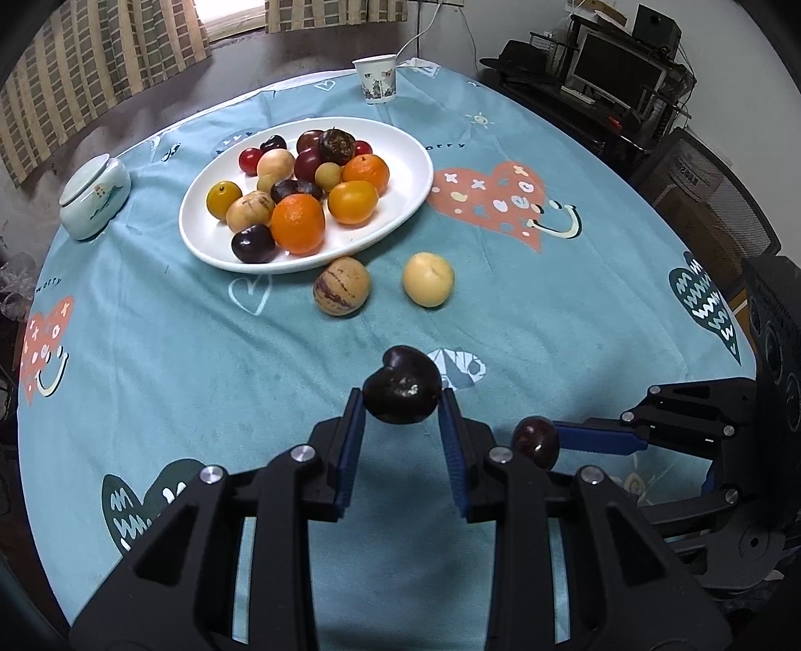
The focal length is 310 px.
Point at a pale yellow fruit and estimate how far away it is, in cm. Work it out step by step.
Position in the image: (429, 276)
Opposite edges: (413, 301), (442, 257)
Size in the image = sqrt((442 - 413)**2 + (301 - 257)**2) = 53 px
Real size ~ 3.6 cm
Distance from the camera = focal length * real size / size in the image = 310 * 3.6 / 53 = 21.1 cm
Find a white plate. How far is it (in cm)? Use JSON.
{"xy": [207, 238], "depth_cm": 23.4}
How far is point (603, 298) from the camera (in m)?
0.239
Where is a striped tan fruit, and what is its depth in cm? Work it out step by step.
Position in the image: (343, 286)
Opposite edges: (322, 310), (363, 266)
Size in the image = sqrt((363 - 322)**2 + (310 - 266)**2) = 60 px
Real size ~ 4.0 cm
Distance from the camera = focal length * real size / size in the image = 310 * 4.0 / 60 = 20.7 cm
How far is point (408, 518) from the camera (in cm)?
15.2
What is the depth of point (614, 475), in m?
0.155
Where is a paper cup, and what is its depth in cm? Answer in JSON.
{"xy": [376, 71], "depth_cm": 36.7}
